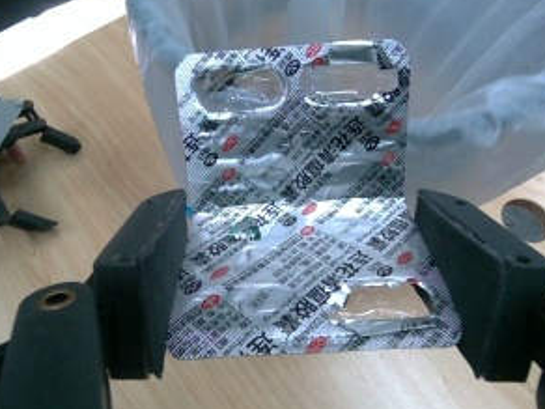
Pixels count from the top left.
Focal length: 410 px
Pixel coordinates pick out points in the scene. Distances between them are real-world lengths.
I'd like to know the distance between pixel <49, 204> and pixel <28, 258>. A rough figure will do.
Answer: Around 6 cm.
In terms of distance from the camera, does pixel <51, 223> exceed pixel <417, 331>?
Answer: Yes
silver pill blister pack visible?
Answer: Yes
